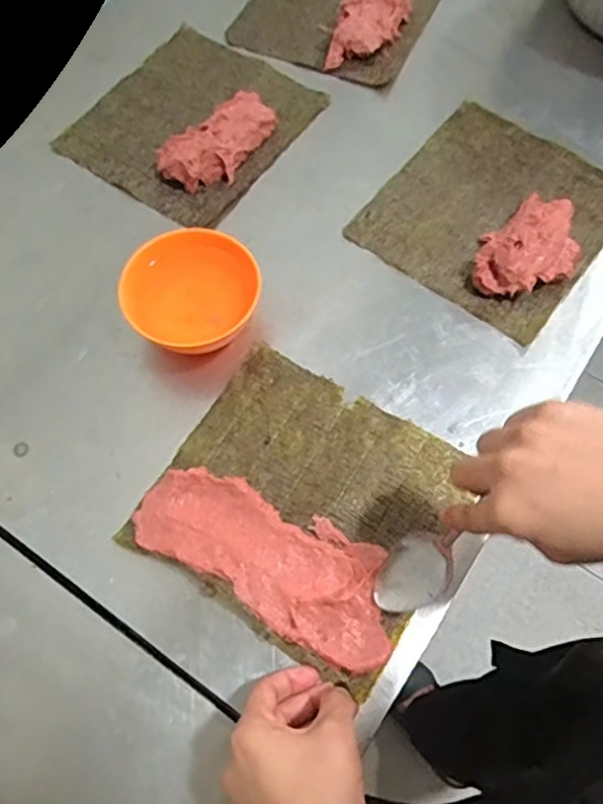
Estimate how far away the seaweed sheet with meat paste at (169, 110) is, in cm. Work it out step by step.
Edge pixels: (52, 148), (327, 98)
True size: about 26.2 cm
Apparent size = sqrt((327 - 52)^2 + (148 - 98)^2) = 280 px
Focal length: about 620 px
Distance = focal length * true size / apparent size = 620 * 26.2 / 280 = 58.0 cm
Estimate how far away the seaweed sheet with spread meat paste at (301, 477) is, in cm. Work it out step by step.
Edge pixels: (210, 406), (434, 526)
True size: about 18.0 cm
Apparent size = sqrt((434 - 210)^2 + (526 - 406)^2) = 254 px
Distance = focal length * true size / apparent size = 620 * 18.0 / 254 = 43.9 cm
